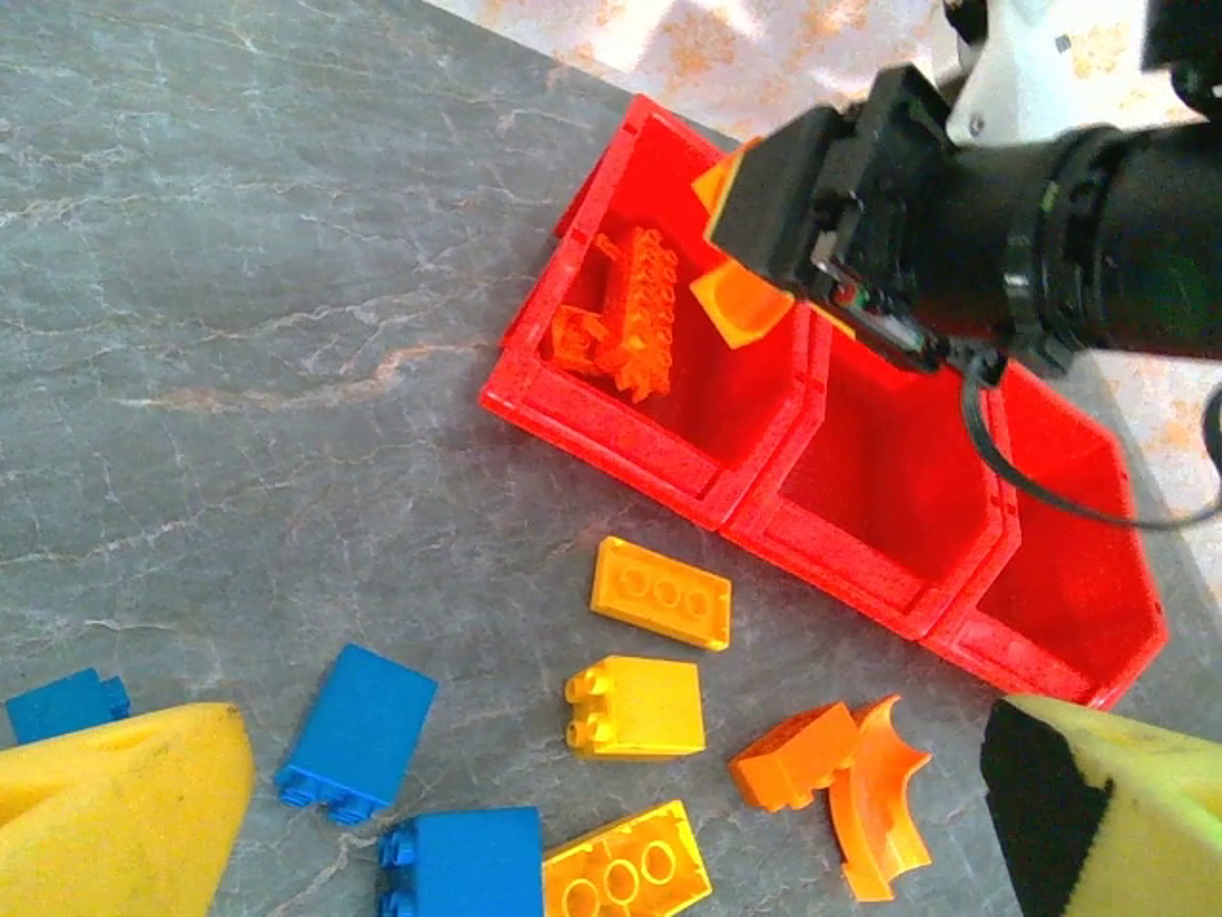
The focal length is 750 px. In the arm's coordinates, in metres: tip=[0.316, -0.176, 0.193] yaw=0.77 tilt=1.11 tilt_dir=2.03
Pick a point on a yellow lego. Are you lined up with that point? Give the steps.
Yellow lego: at (636, 705)
Going straight down, the gripper lands at: (305, 855)
Offset right in the picture ~ 0.098 m
Offset up in the picture ~ 0.050 m
Picture right, in the arm's axes = (cos(yaw), sin(yaw)) = (cos(0.77), sin(0.77)) = (0.718, 0.696)
Picture up, in the arm's axes = (-sin(yaw), cos(yaw)) = (-0.696, 0.718)
Move = offset right * picture right + offset up * picture up = 0.098 * (0.718, 0.696) + 0.050 * (-0.696, 0.718) = (0.036, 0.104) m
Target = tip + move = (0.316, -0.176) + (0.036, 0.104) = (0.352, -0.072) m
Distance to move = sqrt(0.036**2 + 0.104**2) = 0.110 m
Lined up (within 0.02 m)? 0.110 >= 0.02, so no
